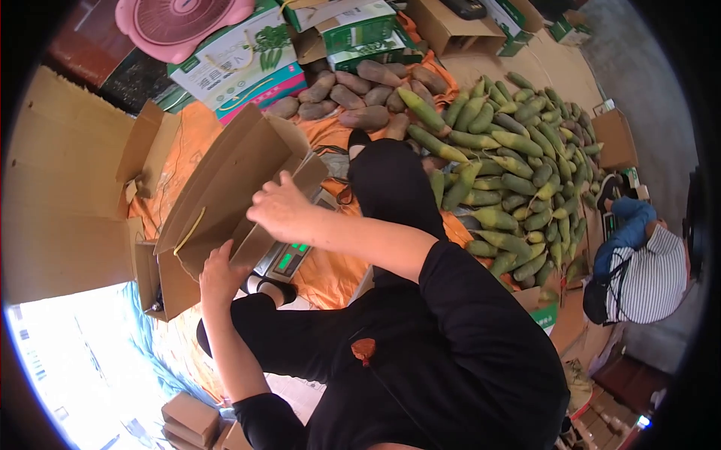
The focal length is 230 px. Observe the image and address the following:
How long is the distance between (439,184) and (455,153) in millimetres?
115

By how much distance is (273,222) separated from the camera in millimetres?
305

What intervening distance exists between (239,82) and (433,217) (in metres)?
0.723

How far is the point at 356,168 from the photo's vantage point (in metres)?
0.376

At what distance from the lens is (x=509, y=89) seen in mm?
735

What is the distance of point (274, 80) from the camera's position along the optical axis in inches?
25.10

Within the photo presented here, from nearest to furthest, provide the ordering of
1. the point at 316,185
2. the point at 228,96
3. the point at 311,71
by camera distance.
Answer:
the point at 316,185, the point at 228,96, the point at 311,71

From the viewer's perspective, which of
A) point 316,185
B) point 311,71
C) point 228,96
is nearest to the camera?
point 316,185

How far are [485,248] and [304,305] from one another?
681mm

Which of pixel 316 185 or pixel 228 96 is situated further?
pixel 228 96

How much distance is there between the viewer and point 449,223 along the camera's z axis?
30.37 inches

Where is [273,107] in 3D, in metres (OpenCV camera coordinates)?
(-0.289, -0.416, 0.716)

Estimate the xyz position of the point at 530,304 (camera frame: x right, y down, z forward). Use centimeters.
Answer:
(76.9, 35.3, 73.6)

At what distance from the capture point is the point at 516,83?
2.392 ft

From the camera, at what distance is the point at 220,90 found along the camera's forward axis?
1.856ft

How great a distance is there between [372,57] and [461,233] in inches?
28.07

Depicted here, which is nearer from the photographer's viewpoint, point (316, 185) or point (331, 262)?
point (316, 185)

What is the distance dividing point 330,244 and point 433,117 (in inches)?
23.19

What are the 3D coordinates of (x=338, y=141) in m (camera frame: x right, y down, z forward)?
(-0.056, -0.288, 0.767)

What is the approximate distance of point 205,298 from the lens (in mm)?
289

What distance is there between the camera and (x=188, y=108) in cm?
76.2

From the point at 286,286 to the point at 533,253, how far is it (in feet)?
2.876
